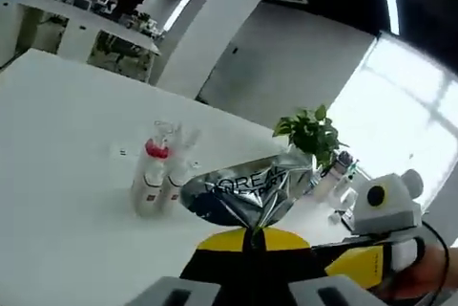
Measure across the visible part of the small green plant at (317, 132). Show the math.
Real span ~ 29.6 cm
Opposite edges: (292, 116), (338, 146)
Apparent span = sqrt((338 - 292)**2 + (146 - 116)**2) = 55 px
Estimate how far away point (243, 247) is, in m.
0.088
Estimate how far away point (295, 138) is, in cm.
103.7
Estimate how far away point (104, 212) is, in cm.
25.8
